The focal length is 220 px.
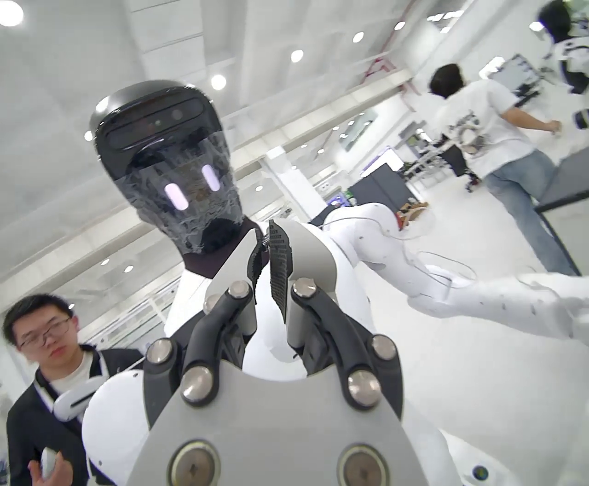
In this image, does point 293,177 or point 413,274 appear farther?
point 293,177

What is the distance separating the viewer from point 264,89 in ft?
12.650

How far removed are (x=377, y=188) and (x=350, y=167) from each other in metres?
2.820

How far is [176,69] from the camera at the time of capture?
270.6cm

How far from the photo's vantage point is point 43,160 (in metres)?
2.571

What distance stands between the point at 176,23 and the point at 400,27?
468.8cm

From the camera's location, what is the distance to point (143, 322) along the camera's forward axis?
14.957ft

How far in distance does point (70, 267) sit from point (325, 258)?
4.902 metres

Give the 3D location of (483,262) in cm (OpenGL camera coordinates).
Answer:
(215.7, -24.9, -222.5)

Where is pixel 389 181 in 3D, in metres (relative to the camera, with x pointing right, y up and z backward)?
(2.172, 1.178, -4.434)

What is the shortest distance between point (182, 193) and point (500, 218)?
382.0 centimetres

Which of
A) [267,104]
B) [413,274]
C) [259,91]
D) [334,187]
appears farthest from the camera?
[334,187]

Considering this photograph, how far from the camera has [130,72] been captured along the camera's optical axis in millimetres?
2400

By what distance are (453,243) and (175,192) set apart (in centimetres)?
369.0

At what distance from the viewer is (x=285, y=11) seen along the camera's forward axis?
2.801 meters

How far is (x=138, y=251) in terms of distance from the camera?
436.1 centimetres

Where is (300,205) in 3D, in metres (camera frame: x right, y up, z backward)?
(0.340, 0.692, -4.626)

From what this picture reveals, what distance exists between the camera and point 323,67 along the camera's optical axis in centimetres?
420.5

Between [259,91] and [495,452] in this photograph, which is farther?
[259,91]

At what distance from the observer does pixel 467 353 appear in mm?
1375

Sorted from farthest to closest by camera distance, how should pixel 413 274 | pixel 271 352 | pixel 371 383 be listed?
pixel 413 274 → pixel 271 352 → pixel 371 383

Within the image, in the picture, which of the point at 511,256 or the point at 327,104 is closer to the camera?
the point at 511,256

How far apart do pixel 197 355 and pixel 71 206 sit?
466.2 cm
